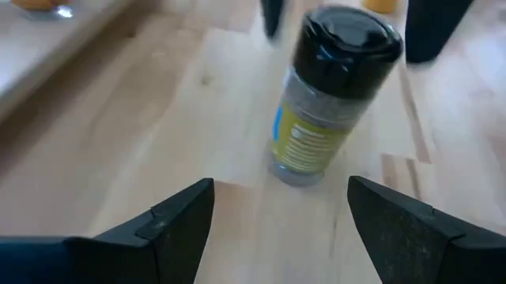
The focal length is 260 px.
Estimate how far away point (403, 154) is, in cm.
20.9
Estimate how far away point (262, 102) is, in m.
0.22
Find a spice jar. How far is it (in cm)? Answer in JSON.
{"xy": [349, 50], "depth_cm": 9.8}
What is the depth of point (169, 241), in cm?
6.5
